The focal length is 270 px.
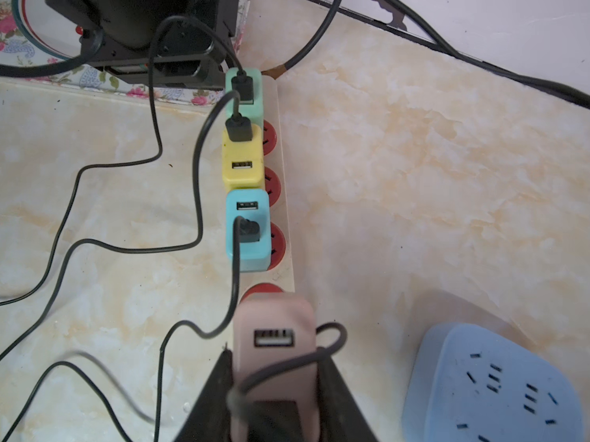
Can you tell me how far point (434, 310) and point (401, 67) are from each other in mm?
258

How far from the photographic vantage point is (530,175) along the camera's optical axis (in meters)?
0.297

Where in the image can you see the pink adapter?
(273,315)

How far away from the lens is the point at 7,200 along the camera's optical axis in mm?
211

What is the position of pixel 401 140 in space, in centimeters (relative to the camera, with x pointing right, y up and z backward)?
(11.2, 8.0, -28.9)

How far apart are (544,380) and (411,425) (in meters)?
0.097

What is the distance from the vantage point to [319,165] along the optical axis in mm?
265

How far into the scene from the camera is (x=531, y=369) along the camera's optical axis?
7.92 inches

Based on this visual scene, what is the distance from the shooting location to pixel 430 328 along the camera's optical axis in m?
0.228

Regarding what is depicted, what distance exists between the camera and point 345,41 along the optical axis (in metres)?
0.325

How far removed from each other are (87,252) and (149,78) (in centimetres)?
14.2

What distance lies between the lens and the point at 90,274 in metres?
0.203

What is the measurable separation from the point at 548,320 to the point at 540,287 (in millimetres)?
26

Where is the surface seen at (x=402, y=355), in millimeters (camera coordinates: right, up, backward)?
(84, -99, -220)

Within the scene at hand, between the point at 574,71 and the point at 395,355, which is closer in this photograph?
the point at 395,355

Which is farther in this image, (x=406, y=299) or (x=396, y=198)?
(x=396, y=198)

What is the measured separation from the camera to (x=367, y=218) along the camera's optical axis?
254 millimetres

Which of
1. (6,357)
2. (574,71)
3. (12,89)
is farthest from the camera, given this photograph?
(574,71)
